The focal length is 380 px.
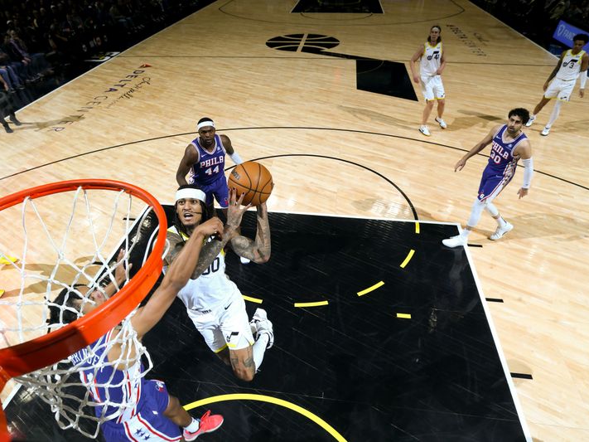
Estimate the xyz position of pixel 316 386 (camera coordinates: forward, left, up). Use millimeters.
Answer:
(3173, -179, -1376)

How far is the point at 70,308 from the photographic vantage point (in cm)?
221

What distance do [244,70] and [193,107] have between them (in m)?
2.81

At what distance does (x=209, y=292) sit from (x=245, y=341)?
489mm

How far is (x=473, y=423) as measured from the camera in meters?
2.93

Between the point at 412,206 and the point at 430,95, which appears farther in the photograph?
the point at 430,95

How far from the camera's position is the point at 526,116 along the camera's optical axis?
12.3 feet

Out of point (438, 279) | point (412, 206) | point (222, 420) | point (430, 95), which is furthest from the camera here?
point (430, 95)

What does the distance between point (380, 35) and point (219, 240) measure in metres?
13.4

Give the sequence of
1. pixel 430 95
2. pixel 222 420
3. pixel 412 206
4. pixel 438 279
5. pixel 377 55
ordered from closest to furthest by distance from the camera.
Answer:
pixel 222 420, pixel 438 279, pixel 412 206, pixel 430 95, pixel 377 55

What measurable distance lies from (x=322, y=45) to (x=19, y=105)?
8.72 metres

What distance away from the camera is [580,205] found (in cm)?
529

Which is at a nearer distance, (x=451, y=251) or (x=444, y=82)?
(x=451, y=251)

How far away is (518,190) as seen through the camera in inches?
220

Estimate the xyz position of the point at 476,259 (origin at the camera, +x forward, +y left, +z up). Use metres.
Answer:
(4.41, -2.11, -0.45)

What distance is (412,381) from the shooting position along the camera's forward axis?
3.21 meters

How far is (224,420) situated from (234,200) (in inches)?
69.6

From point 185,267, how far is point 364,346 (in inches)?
83.2

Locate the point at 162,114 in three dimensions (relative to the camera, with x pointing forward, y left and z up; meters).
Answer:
(8.09, 2.81, 2.28)

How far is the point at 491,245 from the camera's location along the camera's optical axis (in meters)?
4.64

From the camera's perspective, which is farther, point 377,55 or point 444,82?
point 377,55

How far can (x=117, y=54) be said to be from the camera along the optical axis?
12.1m

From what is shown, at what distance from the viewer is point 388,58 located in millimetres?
11108
